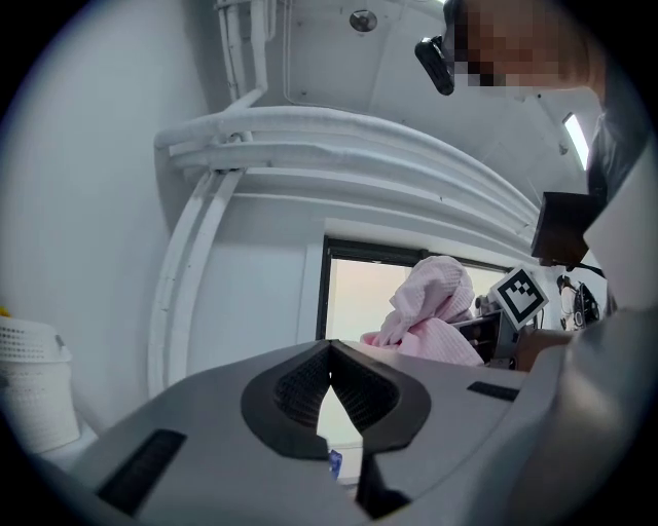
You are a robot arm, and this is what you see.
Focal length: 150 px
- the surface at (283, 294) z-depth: 31.6 in.
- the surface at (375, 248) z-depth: 47.1 in.
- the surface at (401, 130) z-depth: 21.9 in.
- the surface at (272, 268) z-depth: 33.0 in.
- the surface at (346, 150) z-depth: 28.6 in.
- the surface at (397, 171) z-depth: 29.3 in.
